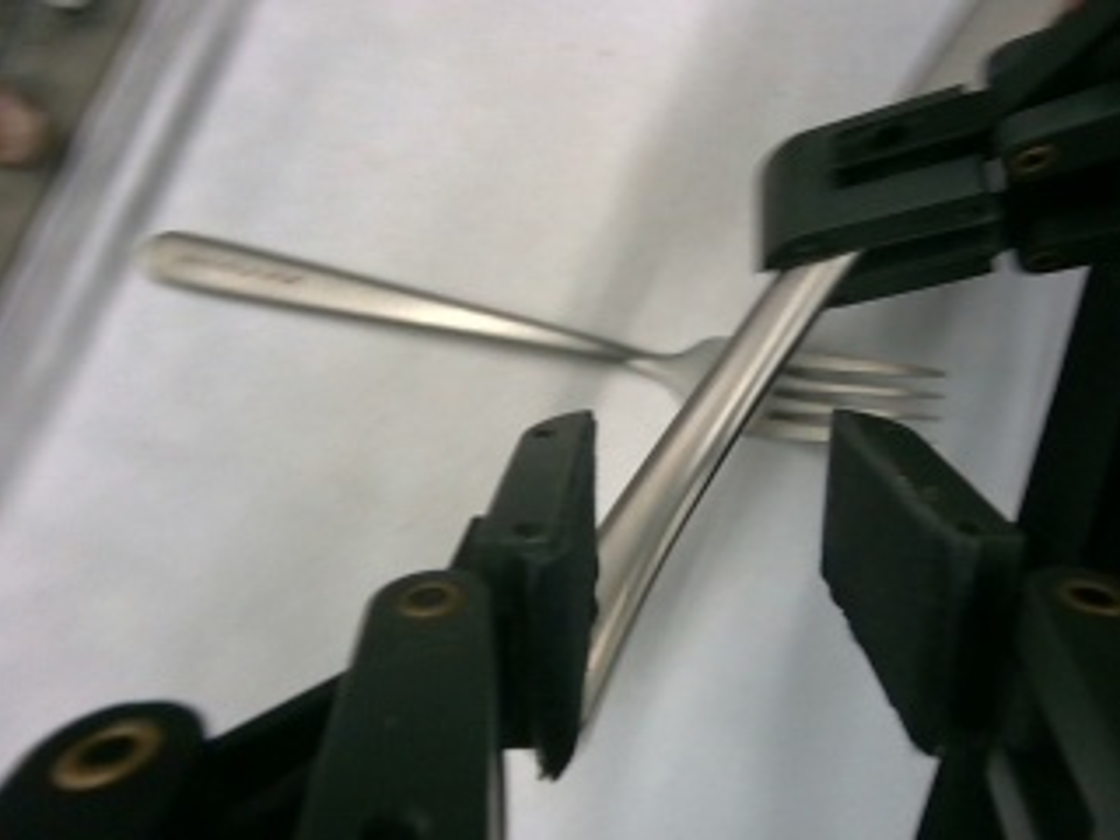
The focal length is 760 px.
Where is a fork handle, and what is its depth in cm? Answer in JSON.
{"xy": [204, 264], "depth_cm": 18.4}
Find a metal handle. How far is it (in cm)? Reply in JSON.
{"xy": [638, 533], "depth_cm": 12.6}
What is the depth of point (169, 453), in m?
0.180
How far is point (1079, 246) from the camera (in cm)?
13.3
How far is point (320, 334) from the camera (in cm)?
18.6
